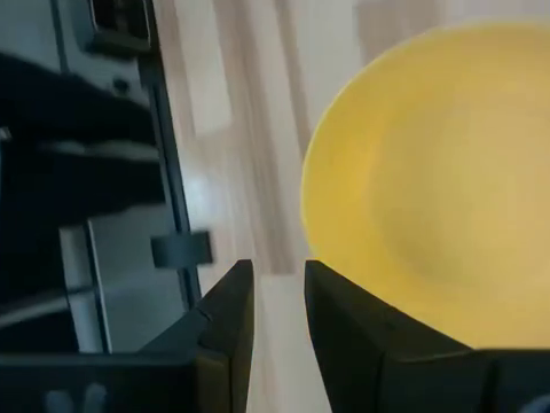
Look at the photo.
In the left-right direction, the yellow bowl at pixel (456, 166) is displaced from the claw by 88 mm right.
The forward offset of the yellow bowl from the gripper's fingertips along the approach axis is 72 mm.
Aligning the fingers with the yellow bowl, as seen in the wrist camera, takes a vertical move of 13 mm up.
